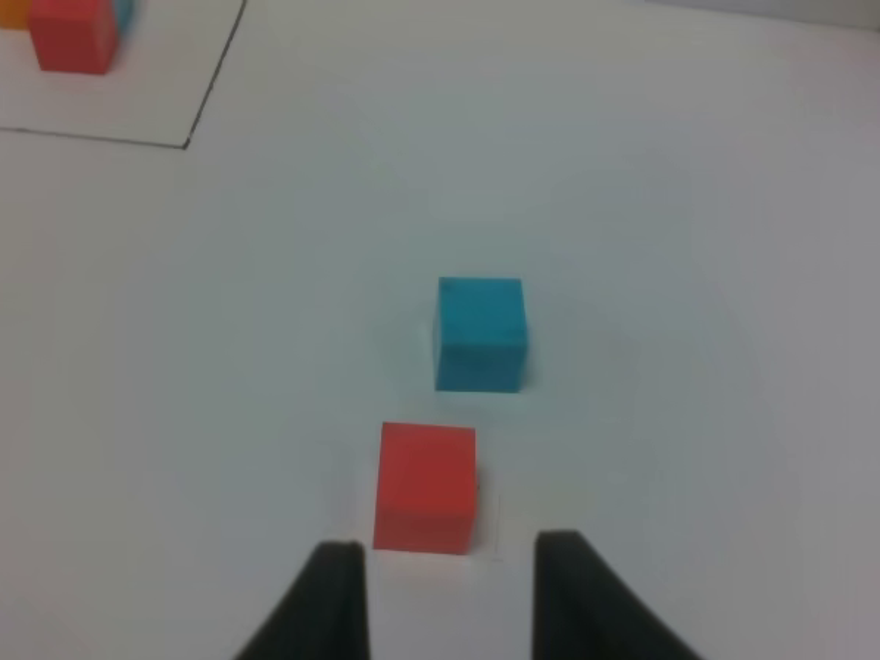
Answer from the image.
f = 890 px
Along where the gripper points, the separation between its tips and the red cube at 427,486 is 21.4 centimeters.
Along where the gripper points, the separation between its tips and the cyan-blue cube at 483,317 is 29.0 centimeters.
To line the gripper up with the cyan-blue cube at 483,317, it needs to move 3.9 centimeters to the right.
